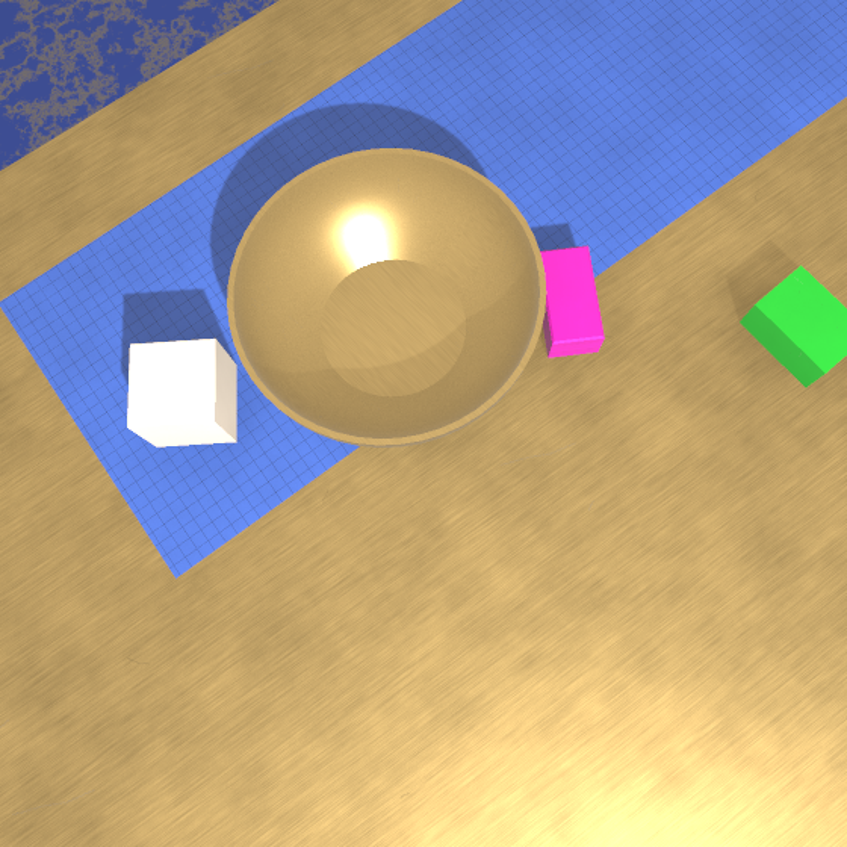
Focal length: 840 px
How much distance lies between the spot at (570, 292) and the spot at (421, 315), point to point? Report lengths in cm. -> 10 cm.
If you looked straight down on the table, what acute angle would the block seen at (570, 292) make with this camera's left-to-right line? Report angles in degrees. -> 84°.
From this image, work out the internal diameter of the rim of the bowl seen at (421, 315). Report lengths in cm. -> 19 cm.
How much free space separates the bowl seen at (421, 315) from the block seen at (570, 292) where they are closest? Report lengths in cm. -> 2 cm.
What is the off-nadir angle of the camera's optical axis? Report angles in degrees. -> 15°.
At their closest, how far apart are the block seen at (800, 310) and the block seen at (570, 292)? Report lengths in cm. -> 10 cm.
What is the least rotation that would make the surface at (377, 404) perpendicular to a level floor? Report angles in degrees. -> 54°.
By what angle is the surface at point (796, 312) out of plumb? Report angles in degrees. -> 90°.
